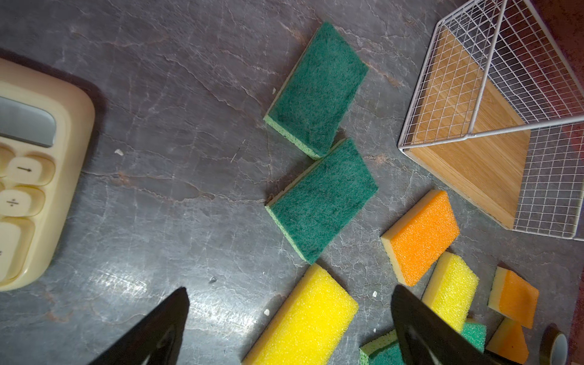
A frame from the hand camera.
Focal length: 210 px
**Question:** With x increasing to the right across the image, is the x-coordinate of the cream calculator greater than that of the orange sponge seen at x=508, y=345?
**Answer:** no

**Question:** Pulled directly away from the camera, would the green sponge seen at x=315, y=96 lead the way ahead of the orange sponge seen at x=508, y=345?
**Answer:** no

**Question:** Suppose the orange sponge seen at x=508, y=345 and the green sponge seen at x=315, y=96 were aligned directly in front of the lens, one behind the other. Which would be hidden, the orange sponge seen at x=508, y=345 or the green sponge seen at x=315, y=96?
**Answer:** the orange sponge

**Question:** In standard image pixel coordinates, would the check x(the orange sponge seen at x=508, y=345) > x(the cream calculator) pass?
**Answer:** yes

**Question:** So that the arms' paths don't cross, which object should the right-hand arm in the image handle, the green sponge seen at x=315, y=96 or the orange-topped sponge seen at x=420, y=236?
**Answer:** the orange-topped sponge

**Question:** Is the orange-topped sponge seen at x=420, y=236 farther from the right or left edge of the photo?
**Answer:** left

